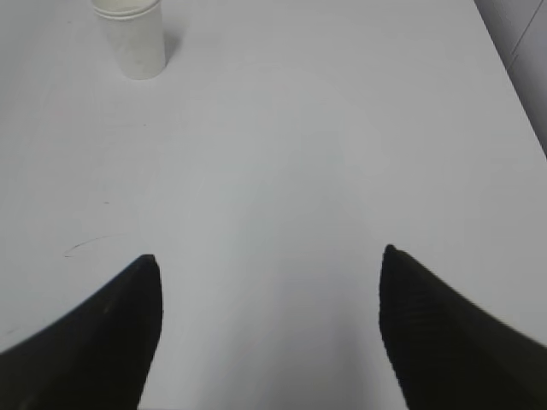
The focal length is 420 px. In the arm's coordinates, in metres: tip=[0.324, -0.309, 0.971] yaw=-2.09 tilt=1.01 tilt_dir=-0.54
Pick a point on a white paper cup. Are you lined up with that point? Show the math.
White paper cup: at (132, 25)
Spot straight below the gripper: (257, 388)
Error right in the image: about -0.128 m
Error up in the image: about 0.327 m
Image right, in the arm's axes = (cos(yaw), sin(yaw)) = (cos(-2.09), sin(-2.09)) = (-0.496, -0.868)
Image up, in the arm's axes = (-sin(yaw), cos(yaw)) = (0.868, -0.496)
Move = error right * image right + error up * image up = -0.128 * (-0.496, -0.868) + 0.327 * (0.868, -0.496) = (0.347, -0.051) m
Target = tip + move = (0.324, -0.309) + (0.347, -0.051) = (0.671, -0.360) m
Distance to move = sqrt(0.347^2 + (-0.051)^2) = 0.351 m
Lined up (within 0.02 m)? 0.351 >= 0.02, so no
